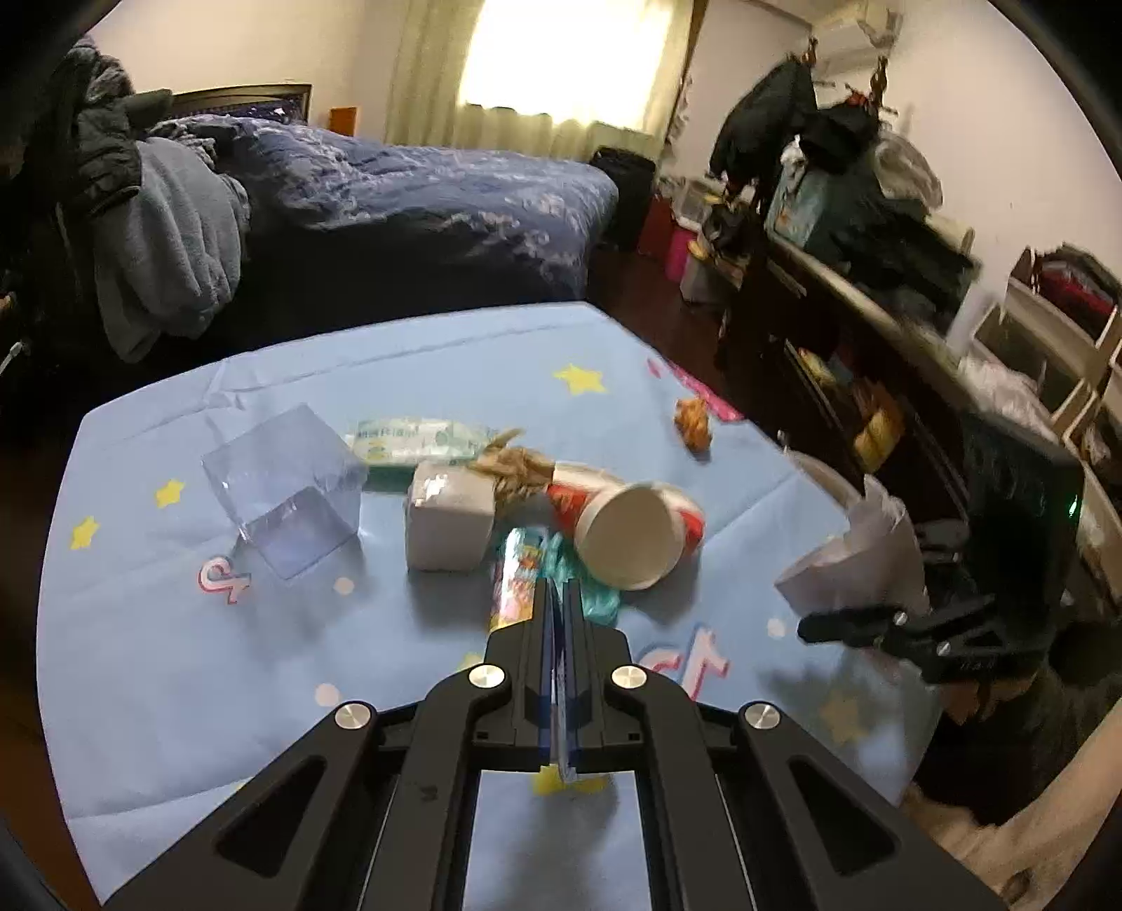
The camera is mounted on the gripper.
(1) I need to know which is nearer the camera, the wet-wipe pack at column 414, row 439 or the candy wrapper at column 516, row 575. Use a full sentence.
Solution: The nearer to the camera, of the wet-wipe pack at column 414, row 439 and the candy wrapper at column 516, row 575, is the candy wrapper.
(2) How far off is the red paper cup at column 628, row 533 from whoever took this picture, in mm? A rough figure will do. Use a full sentence.
Solution: From the viewpoint of this photo, the red paper cup at column 628, row 533 is 199 millimetres away.
(3) Width across the small grey box at column 449, row 519, please. (in mm) A rough figure will do. Use a full sentence.
Solution: A gripper closing on the small grey box at column 449, row 519 needs an opening of about 38 millimetres.
